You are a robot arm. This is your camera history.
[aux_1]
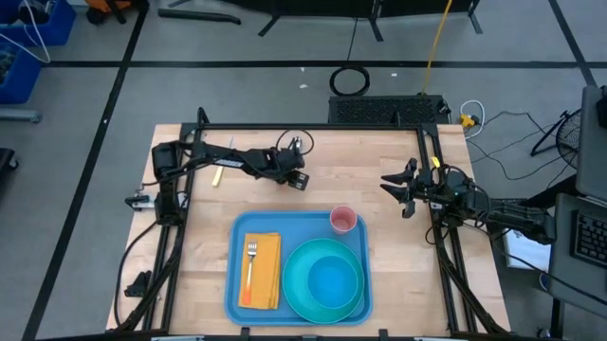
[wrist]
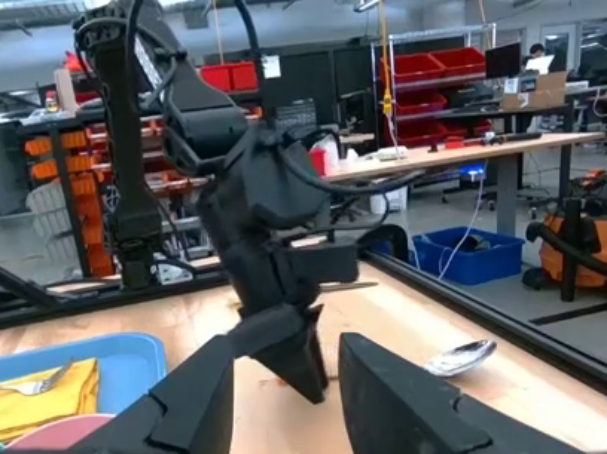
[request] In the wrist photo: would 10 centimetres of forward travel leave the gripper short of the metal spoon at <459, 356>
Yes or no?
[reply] yes
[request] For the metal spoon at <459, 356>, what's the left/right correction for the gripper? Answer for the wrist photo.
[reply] 19 centimetres to the right
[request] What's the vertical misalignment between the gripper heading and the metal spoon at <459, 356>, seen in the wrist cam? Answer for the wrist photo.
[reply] 17 centimetres down
